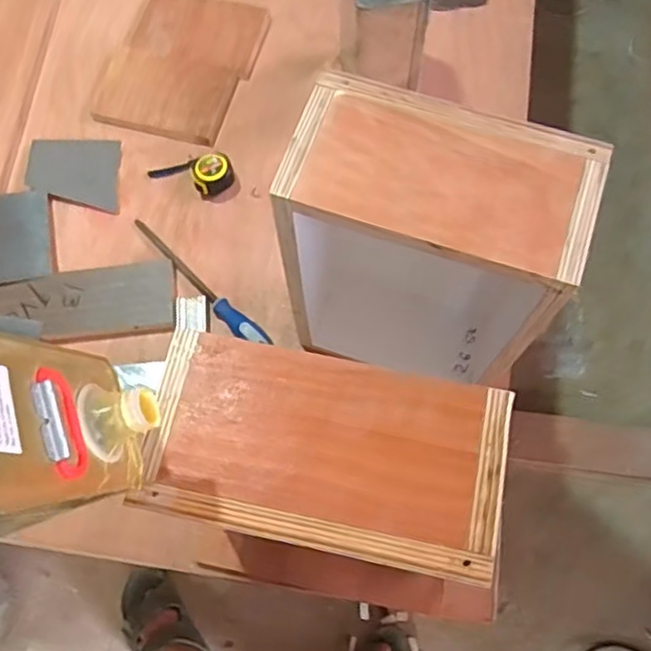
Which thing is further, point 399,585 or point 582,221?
point 399,585

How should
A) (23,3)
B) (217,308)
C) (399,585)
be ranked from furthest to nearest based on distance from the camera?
(23,3)
(217,308)
(399,585)

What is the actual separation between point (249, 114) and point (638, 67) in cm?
108.5

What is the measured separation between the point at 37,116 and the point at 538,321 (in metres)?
0.868

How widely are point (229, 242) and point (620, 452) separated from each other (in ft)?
2.836

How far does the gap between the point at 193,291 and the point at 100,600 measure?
680 millimetres

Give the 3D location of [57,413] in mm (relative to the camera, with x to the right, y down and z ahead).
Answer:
(-141, 47, 343)

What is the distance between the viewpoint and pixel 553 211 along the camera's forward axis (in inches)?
20.59

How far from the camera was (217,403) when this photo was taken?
48.1 cm

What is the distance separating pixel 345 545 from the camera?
443 mm

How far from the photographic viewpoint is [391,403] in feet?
1.588

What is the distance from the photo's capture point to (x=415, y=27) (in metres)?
0.878

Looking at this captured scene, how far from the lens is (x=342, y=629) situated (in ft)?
3.961

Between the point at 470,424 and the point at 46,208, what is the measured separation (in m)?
0.798

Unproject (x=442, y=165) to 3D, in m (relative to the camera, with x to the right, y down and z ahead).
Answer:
(0.098, -0.134, 0.546)

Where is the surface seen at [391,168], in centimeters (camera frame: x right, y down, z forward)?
(5.6, -13.2, 54.9)

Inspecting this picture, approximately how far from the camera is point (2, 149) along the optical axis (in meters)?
1.023

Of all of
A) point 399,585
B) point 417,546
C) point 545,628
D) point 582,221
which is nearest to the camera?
point 417,546

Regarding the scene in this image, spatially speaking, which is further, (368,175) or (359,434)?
(368,175)

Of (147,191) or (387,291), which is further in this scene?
(147,191)

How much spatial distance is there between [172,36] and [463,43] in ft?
1.613

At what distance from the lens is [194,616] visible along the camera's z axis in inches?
48.12

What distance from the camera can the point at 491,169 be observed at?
0.540m
